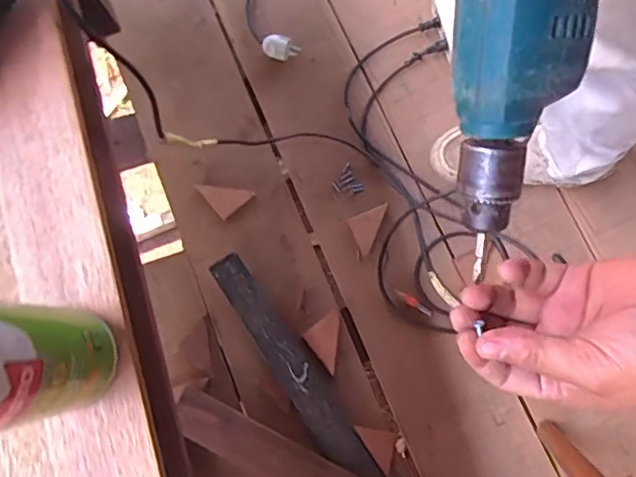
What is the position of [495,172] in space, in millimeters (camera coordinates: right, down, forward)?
(88, -33, 282)

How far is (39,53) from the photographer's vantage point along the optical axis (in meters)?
0.42

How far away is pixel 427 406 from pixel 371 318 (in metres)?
0.15

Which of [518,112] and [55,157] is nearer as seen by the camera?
[518,112]

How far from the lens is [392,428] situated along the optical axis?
33.10 inches

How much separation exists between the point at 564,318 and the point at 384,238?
567 mm

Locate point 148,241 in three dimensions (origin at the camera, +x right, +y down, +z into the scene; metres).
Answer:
(-0.495, 0.008, 1.654)

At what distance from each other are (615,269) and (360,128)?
2.146ft

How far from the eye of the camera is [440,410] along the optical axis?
0.85 meters

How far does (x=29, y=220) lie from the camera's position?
1.274 feet

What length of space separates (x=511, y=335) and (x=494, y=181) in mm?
82

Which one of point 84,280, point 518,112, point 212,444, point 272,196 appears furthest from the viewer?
point 272,196

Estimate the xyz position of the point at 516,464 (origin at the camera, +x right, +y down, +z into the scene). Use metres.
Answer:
(0.294, 0.335, 0.840)

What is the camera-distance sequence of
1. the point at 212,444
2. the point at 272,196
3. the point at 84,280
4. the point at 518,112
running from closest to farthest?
1. the point at 518,112
2. the point at 84,280
3. the point at 212,444
4. the point at 272,196

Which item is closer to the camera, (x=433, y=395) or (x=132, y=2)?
(x=433, y=395)

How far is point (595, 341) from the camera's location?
283mm

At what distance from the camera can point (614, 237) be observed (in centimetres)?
88.5

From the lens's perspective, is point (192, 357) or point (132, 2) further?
point (132, 2)

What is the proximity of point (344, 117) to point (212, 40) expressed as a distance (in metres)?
0.28

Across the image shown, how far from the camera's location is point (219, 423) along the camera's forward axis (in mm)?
837

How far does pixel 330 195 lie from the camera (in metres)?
0.91

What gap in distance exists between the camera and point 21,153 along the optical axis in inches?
15.61

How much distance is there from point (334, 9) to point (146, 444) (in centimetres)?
82.8
